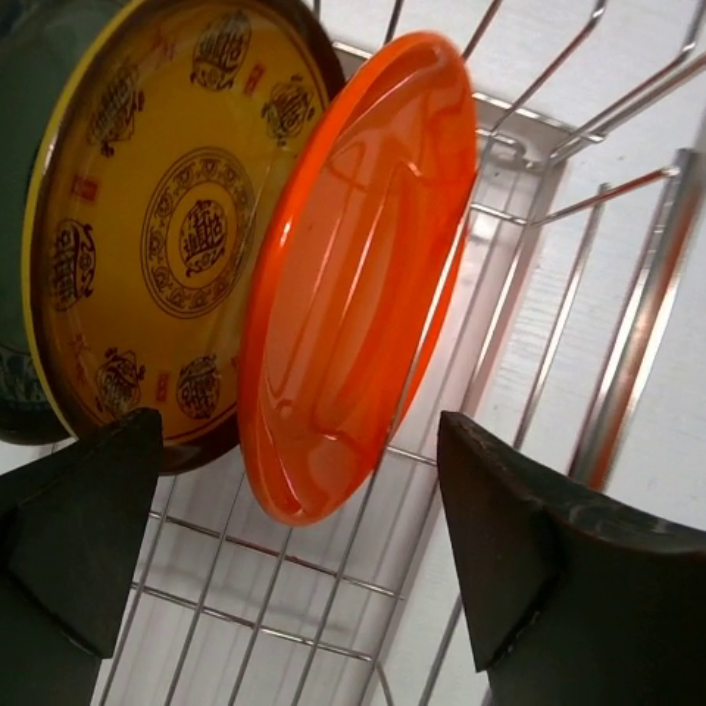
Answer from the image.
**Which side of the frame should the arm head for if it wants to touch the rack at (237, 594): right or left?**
left

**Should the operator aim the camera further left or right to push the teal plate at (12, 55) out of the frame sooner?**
right

